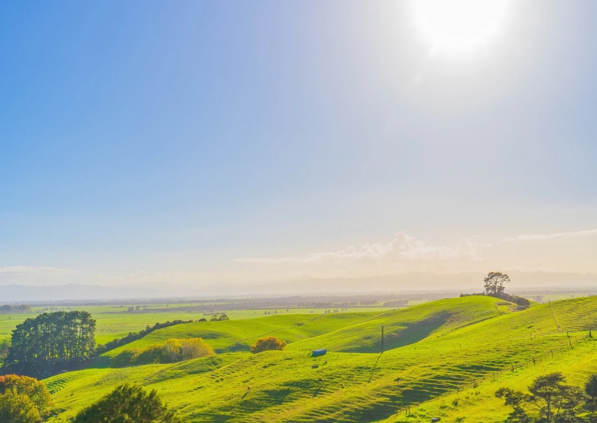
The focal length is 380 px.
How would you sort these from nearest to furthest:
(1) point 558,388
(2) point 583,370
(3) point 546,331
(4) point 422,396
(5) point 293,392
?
(1) point 558,388 < (2) point 583,370 < (4) point 422,396 < (5) point 293,392 < (3) point 546,331

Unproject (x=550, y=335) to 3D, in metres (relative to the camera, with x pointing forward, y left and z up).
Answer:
(70.31, -46.94, -23.12)

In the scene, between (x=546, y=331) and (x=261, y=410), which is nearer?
(x=261, y=410)

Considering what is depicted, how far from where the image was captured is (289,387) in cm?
6394

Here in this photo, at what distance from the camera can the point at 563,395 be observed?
114 ft

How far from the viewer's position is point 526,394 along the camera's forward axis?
38.3 m

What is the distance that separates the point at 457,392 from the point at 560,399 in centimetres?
1538

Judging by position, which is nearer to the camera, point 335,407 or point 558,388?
point 558,388

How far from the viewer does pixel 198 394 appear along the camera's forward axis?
71625 millimetres

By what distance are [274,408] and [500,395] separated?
32.5 m

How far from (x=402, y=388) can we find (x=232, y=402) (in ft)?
89.3

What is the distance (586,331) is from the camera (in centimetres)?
6894

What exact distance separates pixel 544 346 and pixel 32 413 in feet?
310

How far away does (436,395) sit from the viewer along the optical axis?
51312 millimetres

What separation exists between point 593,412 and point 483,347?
3590 centimetres

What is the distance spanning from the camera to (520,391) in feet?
126

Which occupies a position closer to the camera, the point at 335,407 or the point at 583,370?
the point at 583,370

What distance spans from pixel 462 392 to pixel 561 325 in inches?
1735

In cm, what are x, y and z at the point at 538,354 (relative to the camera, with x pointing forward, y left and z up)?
(5894, -3762, -2239)

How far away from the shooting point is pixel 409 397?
2071 inches

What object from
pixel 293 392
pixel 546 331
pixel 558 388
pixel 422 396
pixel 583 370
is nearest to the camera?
pixel 558 388

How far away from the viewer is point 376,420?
4881 cm

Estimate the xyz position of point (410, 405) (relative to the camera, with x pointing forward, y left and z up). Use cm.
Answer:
(5031, -1498, -2588)
